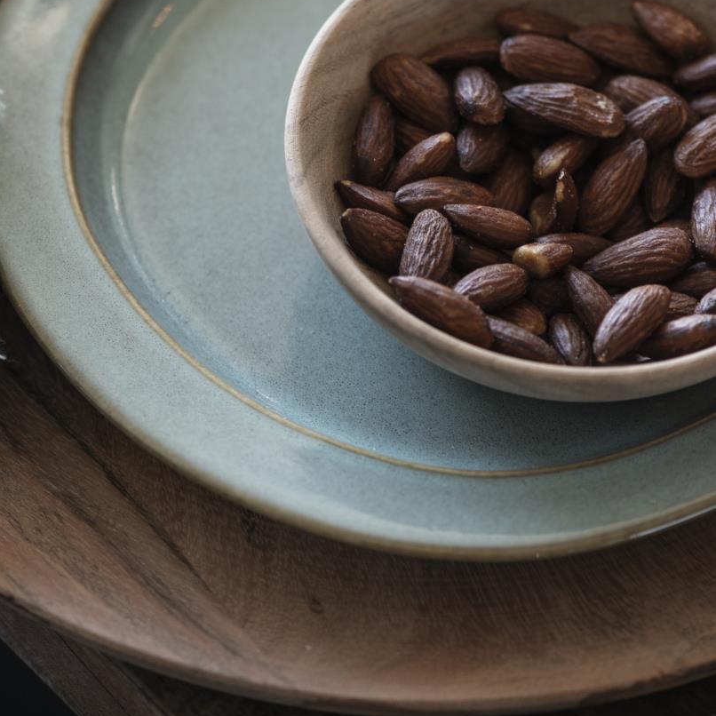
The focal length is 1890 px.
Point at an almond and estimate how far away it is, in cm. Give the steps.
Position in the image: (568, 107)
Edges: (505, 91), (623, 123)
Apparent size = sqrt((623 - 505)^2 + (123 - 91)^2) = 122 px
Physical size ≈ 2.1 cm
Depth = focal length * physical size / apparent size = 1890 * 2.1 / 122 = 32.5 cm
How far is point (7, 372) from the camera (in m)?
0.321
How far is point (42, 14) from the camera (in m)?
0.356
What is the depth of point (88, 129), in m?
0.351
